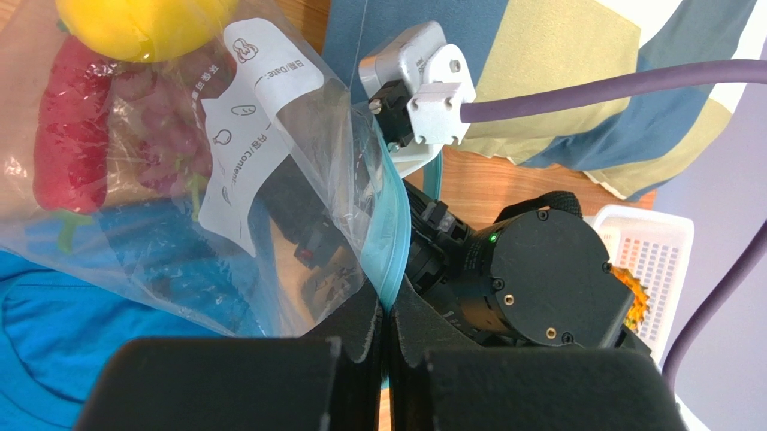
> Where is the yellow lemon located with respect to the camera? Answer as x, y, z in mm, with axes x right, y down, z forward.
(-128, -103, 201)
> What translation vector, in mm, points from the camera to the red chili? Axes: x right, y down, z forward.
(-177, -47, 214)
